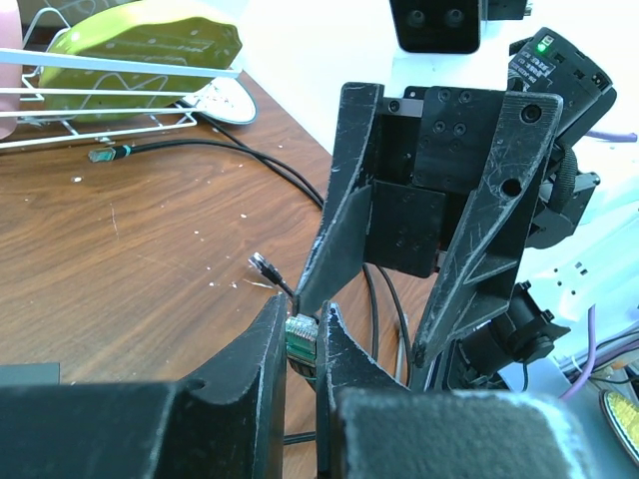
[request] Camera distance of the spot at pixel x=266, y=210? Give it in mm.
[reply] Along the camera's viewing axis, the spot at pixel x=266, y=210 is 527 mm out.
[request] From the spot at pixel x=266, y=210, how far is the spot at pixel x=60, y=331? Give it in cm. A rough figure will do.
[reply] The segment joining the spot at pixel x=266, y=210 and the spot at pixel x=60, y=331 has a length of 30 cm.
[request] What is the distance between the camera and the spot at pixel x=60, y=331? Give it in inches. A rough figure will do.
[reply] The estimated depth of the spot at pixel x=60, y=331 from the camera is 11 in.
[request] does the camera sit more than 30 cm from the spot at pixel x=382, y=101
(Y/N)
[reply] N
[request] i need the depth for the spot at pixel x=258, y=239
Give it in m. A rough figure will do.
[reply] The distance from the camera to the spot at pixel x=258, y=239 is 0.48 m.
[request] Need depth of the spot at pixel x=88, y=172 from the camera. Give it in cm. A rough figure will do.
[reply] Relative to the camera, the spot at pixel x=88, y=172 sits at a depth of 38 cm.
